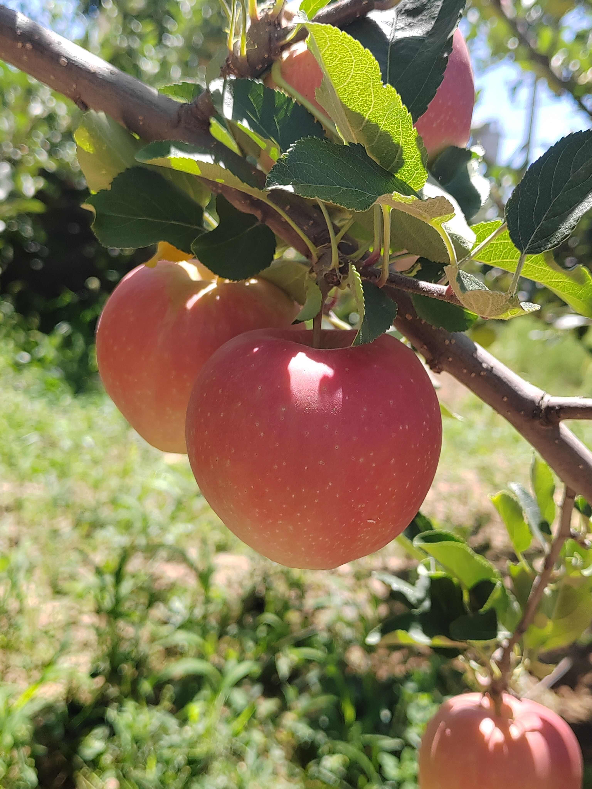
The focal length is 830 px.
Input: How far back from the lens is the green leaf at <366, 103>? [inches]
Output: ~9.1 in
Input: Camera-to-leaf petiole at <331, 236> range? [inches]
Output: ~11.0 in
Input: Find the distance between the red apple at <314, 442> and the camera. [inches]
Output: ~10.5 in
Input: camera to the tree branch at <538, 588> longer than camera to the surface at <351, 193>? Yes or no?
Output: Yes
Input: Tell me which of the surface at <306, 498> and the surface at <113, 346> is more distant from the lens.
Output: The surface at <113, 346>
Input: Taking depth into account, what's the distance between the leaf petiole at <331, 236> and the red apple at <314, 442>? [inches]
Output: ~2.8 in
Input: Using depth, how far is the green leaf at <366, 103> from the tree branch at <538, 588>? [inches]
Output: ~10.8 in
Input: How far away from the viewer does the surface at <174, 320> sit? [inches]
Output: ~13.1 in
